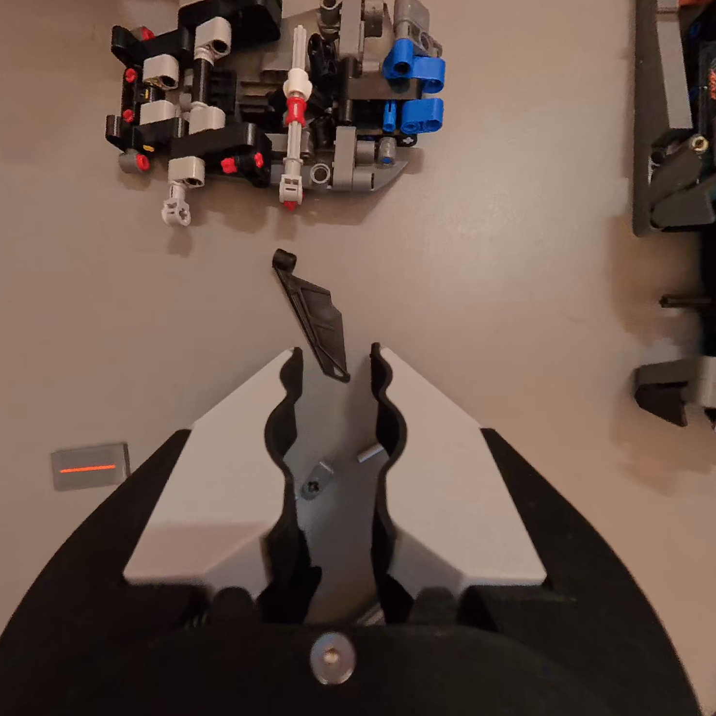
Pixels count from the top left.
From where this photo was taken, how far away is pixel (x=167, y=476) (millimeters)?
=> 76
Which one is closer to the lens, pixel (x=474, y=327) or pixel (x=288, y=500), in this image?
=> pixel (x=288, y=500)
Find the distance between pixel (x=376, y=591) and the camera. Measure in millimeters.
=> 154
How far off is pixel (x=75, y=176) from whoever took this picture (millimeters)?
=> 169
